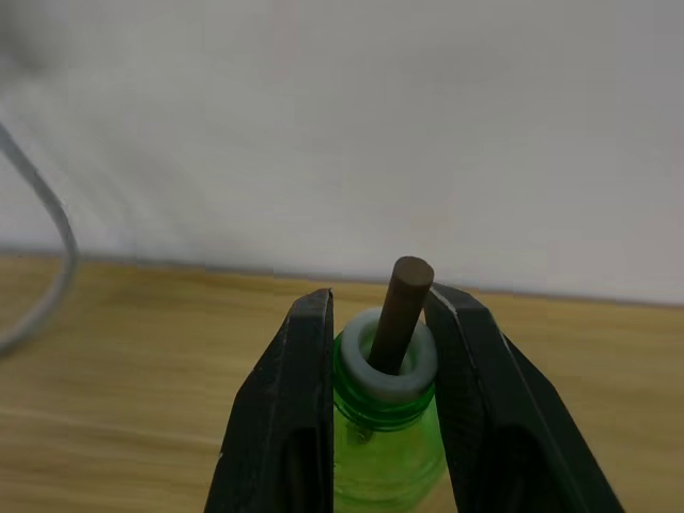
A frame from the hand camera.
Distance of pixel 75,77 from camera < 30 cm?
yes
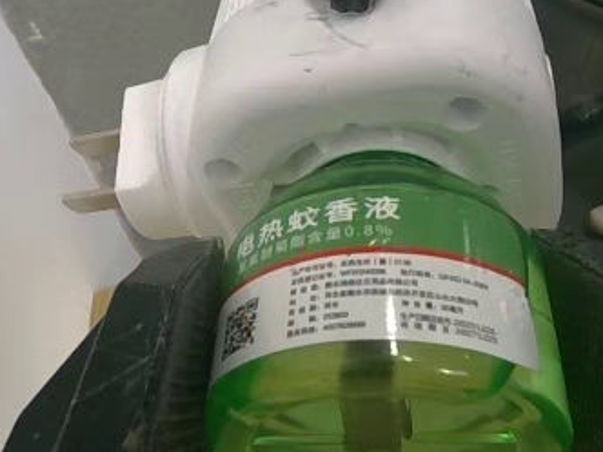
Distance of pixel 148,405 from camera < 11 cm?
yes
